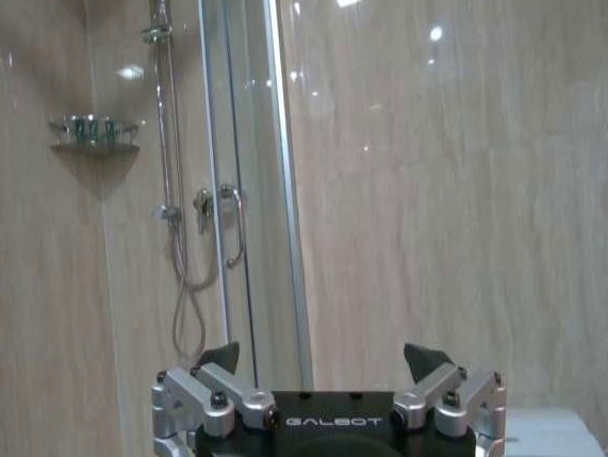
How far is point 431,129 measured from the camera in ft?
3.569

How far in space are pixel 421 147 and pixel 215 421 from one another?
3.555ft

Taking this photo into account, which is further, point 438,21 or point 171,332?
point 171,332

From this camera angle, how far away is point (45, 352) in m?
1.158

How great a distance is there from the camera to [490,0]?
103.5 cm

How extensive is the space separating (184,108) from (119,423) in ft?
3.248

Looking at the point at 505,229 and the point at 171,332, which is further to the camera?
the point at 171,332

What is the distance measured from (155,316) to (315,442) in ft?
4.520

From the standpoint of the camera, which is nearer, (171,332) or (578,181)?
(578,181)

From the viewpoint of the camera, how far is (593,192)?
94.8 centimetres

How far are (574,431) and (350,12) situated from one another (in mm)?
1089

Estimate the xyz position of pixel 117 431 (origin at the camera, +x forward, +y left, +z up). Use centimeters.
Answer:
(138.9, 75.5, -62.0)

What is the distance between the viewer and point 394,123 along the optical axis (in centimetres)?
112.2

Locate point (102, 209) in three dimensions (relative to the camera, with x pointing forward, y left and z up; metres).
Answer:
(1.422, 0.824, 0.059)

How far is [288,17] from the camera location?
1.224m

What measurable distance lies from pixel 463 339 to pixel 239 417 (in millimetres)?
1074

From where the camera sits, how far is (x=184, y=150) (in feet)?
4.351

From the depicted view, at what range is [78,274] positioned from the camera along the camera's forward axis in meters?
1.292

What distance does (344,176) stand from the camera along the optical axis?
3.844 ft

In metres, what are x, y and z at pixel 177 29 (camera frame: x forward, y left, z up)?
(1.318, 0.477, 0.564)

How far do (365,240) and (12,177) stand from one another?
3.768ft
